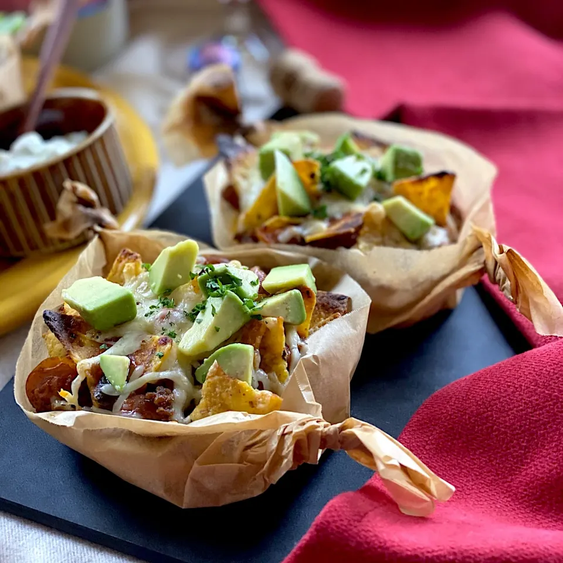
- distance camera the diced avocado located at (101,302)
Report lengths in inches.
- Approx. 13.7 inches.
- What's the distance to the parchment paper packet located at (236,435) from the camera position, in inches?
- Approx. 12.7 inches.
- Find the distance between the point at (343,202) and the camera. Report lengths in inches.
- Approx. 16.9 inches.
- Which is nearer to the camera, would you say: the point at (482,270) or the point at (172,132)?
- The point at (482,270).
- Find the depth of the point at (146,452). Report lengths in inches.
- Approx. 12.9 inches.
